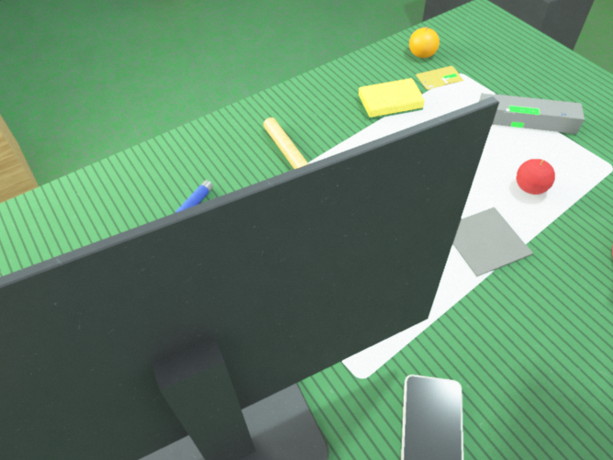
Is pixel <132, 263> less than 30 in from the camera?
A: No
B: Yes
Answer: B: Yes
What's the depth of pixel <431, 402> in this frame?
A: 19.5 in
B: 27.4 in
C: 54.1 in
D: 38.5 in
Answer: B: 27.4 in
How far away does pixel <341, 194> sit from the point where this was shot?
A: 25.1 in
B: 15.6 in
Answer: B: 15.6 in
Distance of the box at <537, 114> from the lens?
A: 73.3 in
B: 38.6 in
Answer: B: 38.6 in
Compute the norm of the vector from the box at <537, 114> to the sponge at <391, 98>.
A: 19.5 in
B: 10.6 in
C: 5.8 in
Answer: B: 10.6 in
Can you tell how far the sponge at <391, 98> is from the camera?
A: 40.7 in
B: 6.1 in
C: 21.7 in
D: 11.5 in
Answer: A: 40.7 in
